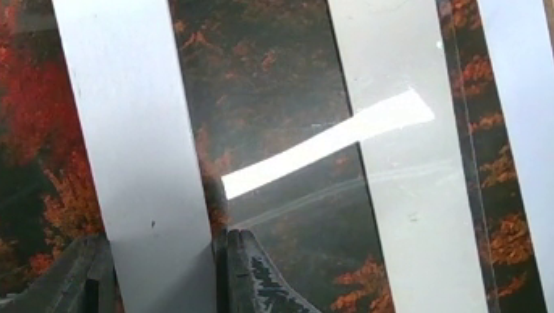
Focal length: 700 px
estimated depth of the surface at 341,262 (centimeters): 17.4
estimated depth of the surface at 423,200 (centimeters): 17.7
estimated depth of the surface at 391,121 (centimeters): 16.8
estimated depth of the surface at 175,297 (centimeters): 16.3
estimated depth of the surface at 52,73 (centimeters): 14.1
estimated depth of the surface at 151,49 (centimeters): 14.6
